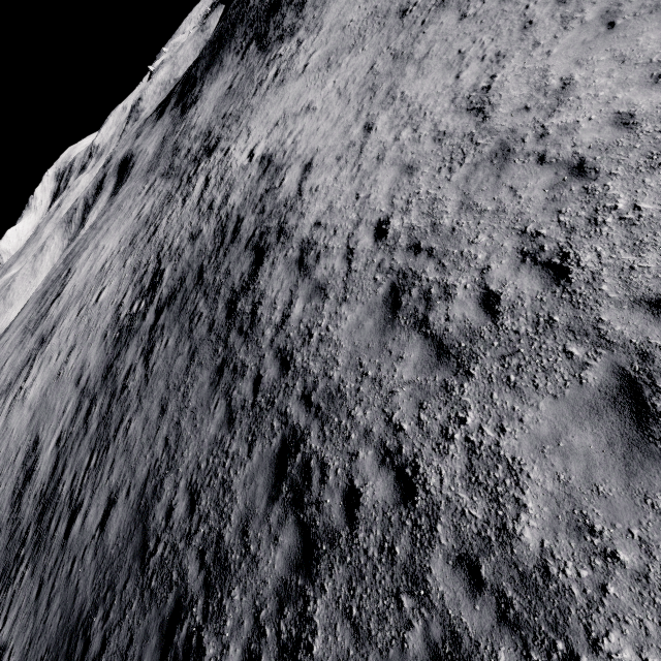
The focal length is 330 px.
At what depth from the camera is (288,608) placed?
5477 millimetres

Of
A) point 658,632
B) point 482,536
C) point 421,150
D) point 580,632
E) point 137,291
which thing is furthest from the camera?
point 137,291

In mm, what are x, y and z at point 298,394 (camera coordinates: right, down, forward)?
(-713, 1438, 7480)

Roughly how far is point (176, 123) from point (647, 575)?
61940 millimetres

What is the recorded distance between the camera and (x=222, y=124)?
2852 cm

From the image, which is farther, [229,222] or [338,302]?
[229,222]

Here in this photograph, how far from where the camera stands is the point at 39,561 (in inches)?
505

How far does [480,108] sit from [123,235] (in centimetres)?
3158

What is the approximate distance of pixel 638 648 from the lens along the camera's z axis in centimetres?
310

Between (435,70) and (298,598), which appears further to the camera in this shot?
(435,70)

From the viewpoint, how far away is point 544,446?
4270 millimetres

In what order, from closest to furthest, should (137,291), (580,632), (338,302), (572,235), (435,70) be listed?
1. (580,632)
2. (572,235)
3. (338,302)
4. (435,70)
5. (137,291)

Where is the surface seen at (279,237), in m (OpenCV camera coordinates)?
(-1.80, -3.30, 11.66)

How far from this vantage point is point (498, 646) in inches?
146

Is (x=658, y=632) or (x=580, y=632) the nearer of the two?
(x=658, y=632)

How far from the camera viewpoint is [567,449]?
13.5 feet

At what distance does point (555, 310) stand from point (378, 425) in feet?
10.9

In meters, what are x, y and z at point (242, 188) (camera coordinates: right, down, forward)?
(-4.48, -7.21, 16.78)

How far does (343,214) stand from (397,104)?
5.00 m

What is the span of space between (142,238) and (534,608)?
94.6ft

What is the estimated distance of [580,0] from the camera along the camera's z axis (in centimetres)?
839

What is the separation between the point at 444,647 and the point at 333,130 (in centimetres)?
1551

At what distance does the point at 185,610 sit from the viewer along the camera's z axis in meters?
6.87
